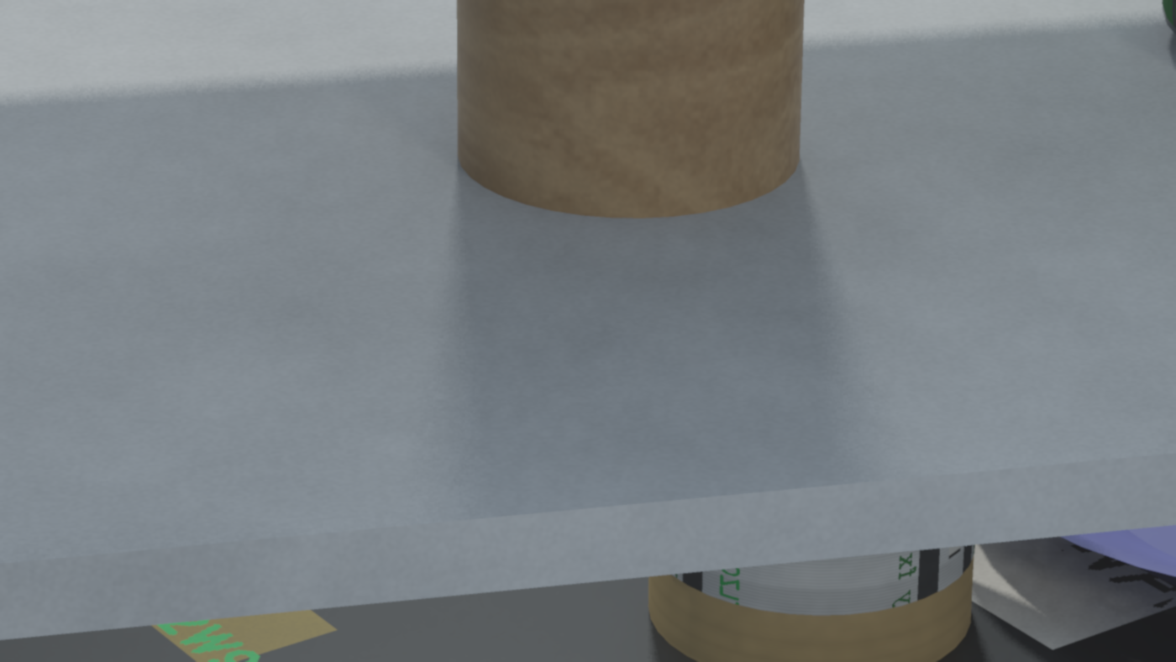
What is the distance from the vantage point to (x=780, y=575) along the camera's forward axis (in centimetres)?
74.4

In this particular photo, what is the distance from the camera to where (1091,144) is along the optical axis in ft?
1.845

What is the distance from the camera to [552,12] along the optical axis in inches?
20.75

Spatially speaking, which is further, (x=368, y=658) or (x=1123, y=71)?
(x=368, y=658)

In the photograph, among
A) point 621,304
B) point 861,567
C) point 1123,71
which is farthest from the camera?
point 861,567

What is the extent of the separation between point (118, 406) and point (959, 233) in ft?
0.388

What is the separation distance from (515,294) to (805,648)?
0.250 metres

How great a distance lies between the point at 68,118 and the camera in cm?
56.8

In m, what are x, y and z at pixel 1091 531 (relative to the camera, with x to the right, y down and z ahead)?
(0.059, 0.023, 0.474)

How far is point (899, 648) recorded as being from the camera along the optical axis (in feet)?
2.473

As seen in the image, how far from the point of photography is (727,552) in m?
0.465

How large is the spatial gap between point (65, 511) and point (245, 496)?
2.0 cm

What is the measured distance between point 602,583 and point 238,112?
23.9 cm

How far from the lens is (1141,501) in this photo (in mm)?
474

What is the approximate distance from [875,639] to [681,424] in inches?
11.00

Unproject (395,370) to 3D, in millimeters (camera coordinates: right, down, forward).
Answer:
(-23, 5, 492)

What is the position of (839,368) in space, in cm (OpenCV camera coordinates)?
(3.1, 0.5, 49.3)

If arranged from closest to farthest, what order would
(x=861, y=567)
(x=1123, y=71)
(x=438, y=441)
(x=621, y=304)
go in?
(x=438, y=441), (x=621, y=304), (x=1123, y=71), (x=861, y=567)

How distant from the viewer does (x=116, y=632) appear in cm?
77.0

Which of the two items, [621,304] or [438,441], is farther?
[621,304]

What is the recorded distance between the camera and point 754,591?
0.747 meters

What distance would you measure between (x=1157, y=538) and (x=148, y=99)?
294 millimetres

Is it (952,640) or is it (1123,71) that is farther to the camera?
(952,640)
